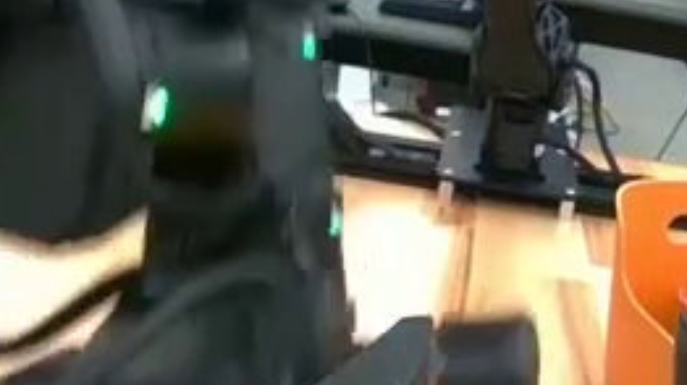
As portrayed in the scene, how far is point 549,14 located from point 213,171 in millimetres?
473

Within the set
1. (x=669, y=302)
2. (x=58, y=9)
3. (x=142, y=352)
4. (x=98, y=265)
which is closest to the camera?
(x=58, y=9)

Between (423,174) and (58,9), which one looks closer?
(58,9)

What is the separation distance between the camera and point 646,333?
0.416 metres

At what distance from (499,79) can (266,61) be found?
484mm

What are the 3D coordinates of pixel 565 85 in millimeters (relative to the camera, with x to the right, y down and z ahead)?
(190, -92, 704)

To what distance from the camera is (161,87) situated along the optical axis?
21.4 centimetres

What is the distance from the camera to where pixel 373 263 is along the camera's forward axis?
1.995 ft

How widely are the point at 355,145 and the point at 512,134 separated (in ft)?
0.454

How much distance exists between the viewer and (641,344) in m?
0.422

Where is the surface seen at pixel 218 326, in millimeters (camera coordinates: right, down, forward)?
(-31, 35, 231)

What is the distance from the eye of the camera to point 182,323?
0.759 feet

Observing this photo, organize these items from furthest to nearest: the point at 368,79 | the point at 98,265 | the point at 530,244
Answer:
1. the point at 368,79
2. the point at 530,244
3. the point at 98,265

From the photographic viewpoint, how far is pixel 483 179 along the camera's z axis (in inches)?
28.53

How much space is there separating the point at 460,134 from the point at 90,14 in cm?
61.4

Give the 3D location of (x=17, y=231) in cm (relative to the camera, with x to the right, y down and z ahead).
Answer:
(-7.4, 0.9, 21.2)

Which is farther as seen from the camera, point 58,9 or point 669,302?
point 669,302

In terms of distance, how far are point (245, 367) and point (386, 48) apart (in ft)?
2.700

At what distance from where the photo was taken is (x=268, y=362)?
23.1 centimetres

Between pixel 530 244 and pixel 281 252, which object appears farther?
pixel 530 244

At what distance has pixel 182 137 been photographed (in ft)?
0.758

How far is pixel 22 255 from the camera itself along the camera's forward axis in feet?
1.884
